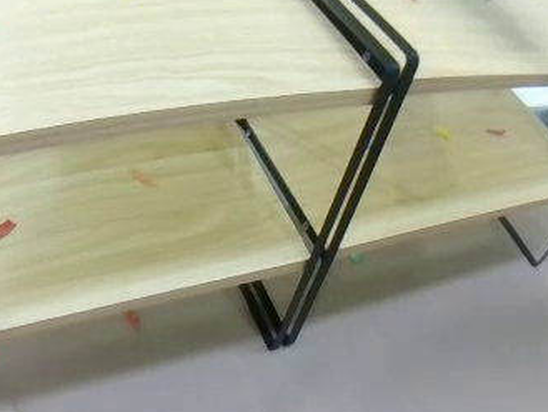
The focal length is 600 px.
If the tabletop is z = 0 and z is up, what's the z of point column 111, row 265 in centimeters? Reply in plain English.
It's 15.7 cm up.

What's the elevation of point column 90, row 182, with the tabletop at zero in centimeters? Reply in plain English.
Its height is 15.6 cm.

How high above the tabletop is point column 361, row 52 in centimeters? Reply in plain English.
Its height is 34.3 cm.

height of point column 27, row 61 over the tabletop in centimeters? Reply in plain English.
Its height is 33.8 cm.

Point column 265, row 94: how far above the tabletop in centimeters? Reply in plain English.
It's 33.7 cm up.

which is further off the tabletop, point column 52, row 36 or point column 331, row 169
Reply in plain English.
It's point column 52, row 36.

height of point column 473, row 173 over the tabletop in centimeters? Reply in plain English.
It's 15.8 cm up.

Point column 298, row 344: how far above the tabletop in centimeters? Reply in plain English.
It's 0.0 cm up.

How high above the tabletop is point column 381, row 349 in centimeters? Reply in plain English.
Its height is 0.0 cm.

